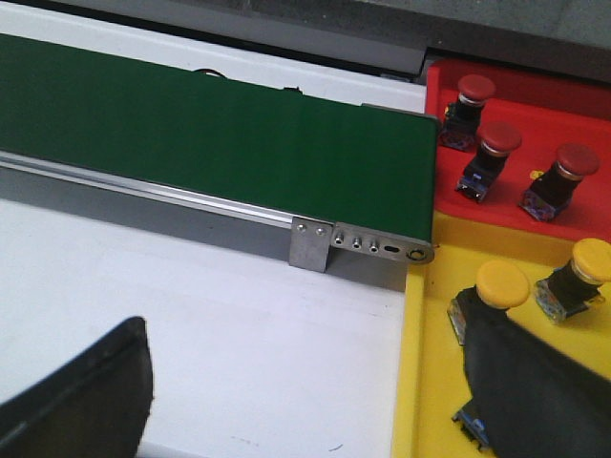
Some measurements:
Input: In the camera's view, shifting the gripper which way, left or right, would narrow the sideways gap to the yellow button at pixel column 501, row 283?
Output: right
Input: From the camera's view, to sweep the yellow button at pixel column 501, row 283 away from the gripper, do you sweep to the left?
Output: no
